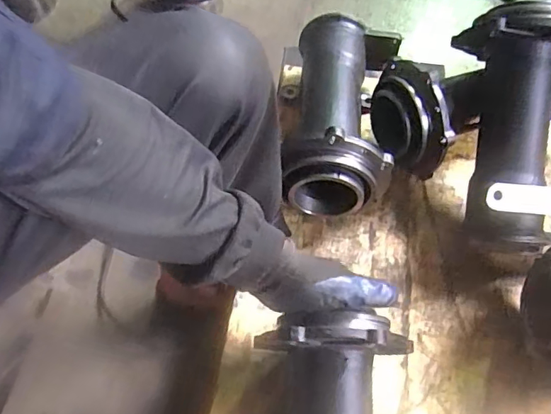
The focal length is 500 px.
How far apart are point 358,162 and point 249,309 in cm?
23.5

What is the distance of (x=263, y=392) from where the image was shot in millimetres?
593

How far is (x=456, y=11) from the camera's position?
1.074m

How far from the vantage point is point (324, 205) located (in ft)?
2.212

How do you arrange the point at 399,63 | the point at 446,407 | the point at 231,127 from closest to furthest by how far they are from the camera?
the point at 231,127 → the point at 446,407 → the point at 399,63

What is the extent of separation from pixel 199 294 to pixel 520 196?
1.445 ft

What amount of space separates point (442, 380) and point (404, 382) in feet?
0.154

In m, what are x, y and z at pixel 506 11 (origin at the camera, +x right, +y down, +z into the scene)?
(0.271, -0.230, 0.575)

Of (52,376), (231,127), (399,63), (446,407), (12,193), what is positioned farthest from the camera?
(52,376)

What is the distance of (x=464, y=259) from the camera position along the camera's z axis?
66.8cm

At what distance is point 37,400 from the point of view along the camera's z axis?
724mm

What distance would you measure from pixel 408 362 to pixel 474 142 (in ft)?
1.151

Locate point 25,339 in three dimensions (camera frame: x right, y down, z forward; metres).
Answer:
(-0.379, 0.201, 0.766)

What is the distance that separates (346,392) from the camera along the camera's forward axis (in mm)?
490

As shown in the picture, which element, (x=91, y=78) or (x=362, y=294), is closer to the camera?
(x=91, y=78)

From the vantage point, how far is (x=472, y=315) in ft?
2.131

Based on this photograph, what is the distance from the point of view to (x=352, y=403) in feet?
1.614

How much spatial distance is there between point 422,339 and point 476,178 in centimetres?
21.8

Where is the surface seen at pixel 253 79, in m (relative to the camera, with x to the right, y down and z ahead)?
(-0.019, -0.112, 0.433)

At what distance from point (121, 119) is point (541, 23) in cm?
47.0

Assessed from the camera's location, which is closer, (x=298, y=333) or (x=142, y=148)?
(x=142, y=148)

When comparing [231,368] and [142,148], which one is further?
[231,368]

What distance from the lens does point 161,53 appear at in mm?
414
